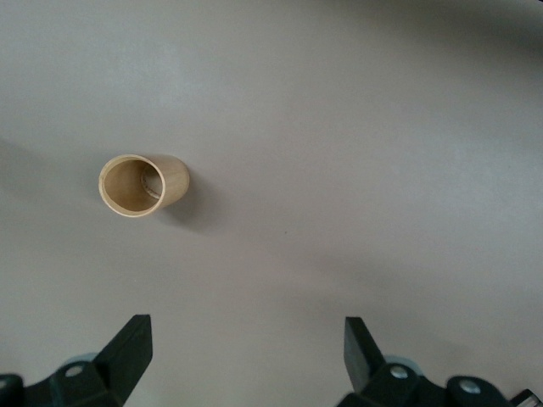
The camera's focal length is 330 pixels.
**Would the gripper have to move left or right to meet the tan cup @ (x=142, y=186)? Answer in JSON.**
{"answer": "left"}

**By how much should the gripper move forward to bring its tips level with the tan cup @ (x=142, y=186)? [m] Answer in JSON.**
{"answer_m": 0.383}

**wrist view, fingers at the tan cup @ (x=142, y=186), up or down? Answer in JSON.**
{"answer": "up"}

